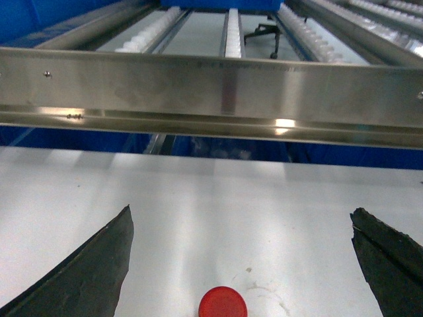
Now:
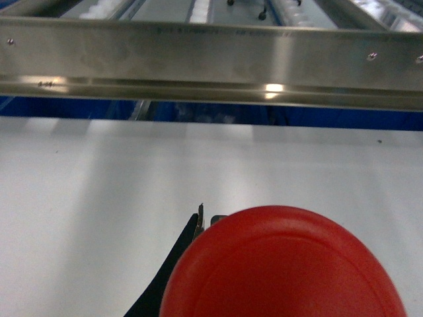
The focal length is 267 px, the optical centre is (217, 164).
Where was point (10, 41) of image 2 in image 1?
[47, 73]
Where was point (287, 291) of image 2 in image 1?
on the gripper
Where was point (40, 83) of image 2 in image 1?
[69, 115]
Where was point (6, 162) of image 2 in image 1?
[26, 195]
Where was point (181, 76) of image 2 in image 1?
[217, 111]
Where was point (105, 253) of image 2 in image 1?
[126, 305]
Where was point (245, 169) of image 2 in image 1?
[279, 210]
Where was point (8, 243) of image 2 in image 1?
[19, 288]
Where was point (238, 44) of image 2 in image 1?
[281, 79]
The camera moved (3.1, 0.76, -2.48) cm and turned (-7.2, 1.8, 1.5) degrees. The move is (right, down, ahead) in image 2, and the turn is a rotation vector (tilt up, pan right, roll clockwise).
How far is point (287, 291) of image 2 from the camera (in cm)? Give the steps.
Same point in image 1: it moves with the camera, so can't triangulate
Depth ~ 6.5 cm
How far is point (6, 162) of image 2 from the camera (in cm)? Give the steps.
Same point in image 1: (26, 195)
Lens distortion: small
With the camera's turn undone = (26, 195) rotated by (7.2, -1.8, -1.5) degrees = (15, 167)
Parallax in x = 15 - 6 = 9 px, too small to triangulate
Depth ~ 37.2 cm
